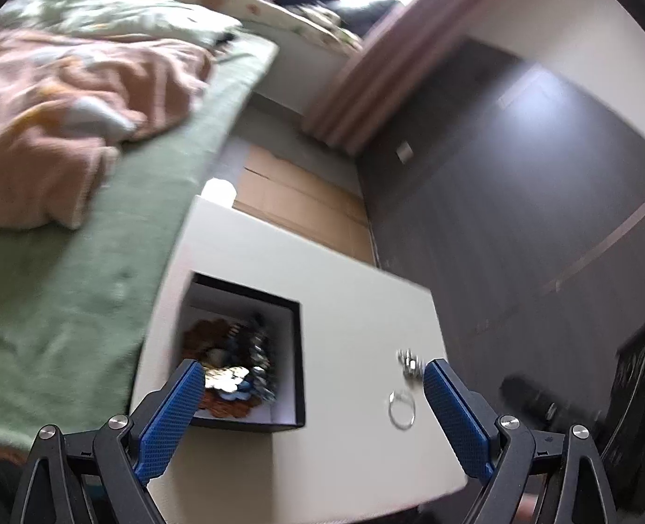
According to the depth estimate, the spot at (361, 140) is 167.8 centimetres from the camera.
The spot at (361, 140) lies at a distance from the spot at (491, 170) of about 97.4 centimetres.
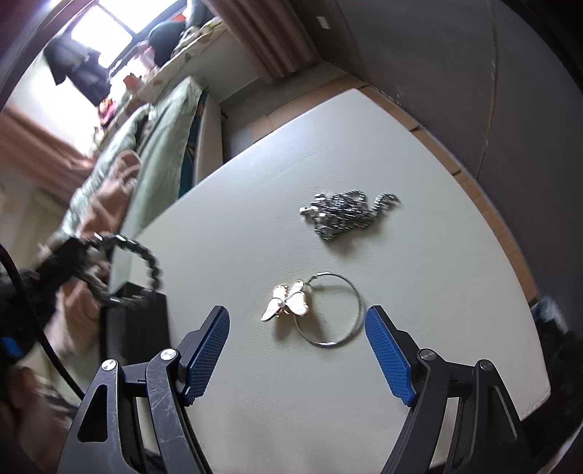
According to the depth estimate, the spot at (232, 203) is 23.8 centimetres from the camera.
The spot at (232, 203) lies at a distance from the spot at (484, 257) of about 23.9 centimetres.
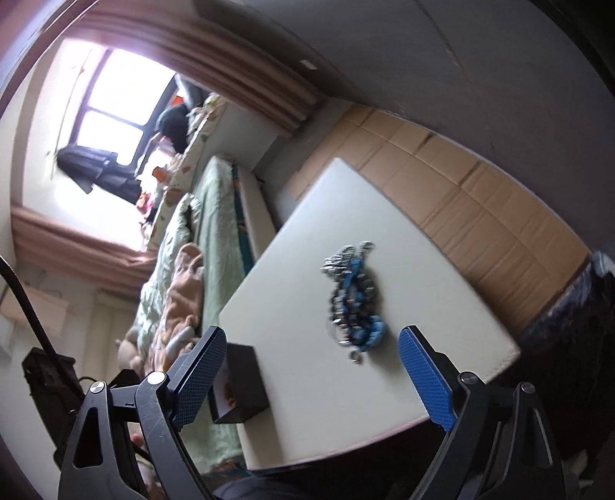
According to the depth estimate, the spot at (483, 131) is 43.0 centimetres from the camera.
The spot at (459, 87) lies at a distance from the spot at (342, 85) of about 85.9 centimetres.
